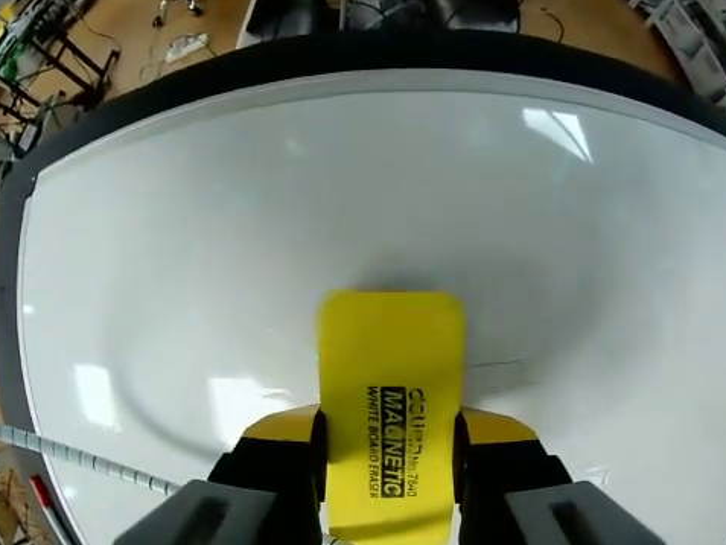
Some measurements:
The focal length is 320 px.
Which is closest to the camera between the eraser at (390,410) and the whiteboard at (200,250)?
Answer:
The eraser.
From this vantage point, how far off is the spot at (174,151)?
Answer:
Approximately 0.154 m.
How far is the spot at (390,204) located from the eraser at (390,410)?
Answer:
Approximately 0.087 m.
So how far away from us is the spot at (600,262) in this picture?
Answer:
Approximately 0.130 m.
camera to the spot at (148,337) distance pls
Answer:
Approximately 0.145 m.
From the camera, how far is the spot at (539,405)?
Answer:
Approximately 0.126 m.
